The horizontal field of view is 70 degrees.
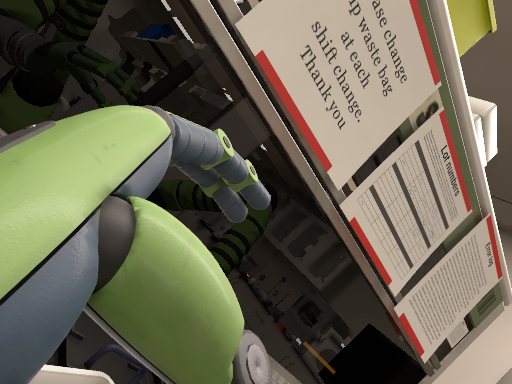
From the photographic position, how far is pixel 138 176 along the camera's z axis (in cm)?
9.3

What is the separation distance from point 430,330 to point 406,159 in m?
0.424

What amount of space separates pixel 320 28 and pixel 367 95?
112mm

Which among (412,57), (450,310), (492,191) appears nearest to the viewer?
(412,57)

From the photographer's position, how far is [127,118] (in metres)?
0.103

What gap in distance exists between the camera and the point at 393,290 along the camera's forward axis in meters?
0.645

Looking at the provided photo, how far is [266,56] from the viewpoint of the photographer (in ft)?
1.280

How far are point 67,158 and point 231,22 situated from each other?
1.132 feet

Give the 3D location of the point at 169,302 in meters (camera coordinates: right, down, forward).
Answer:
(-0.019, 0.024, 0.081)

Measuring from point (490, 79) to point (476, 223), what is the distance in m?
1.123

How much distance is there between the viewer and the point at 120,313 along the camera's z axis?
78mm

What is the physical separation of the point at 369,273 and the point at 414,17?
39.8cm

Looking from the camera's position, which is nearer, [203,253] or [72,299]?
[72,299]

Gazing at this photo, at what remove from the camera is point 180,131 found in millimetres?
136

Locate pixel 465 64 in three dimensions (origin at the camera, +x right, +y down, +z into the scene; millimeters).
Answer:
(912, -555, 1604)

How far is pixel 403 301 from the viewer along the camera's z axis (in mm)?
686

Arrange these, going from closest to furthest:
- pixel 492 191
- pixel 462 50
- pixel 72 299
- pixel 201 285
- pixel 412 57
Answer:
1. pixel 72 299
2. pixel 201 285
3. pixel 412 57
4. pixel 462 50
5. pixel 492 191

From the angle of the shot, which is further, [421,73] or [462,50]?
[462,50]

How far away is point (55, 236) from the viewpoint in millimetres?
63

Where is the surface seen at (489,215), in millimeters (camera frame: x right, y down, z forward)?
(456, 46, 719)

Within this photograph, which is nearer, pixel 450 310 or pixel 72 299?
pixel 72 299

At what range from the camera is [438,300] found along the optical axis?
74.6cm
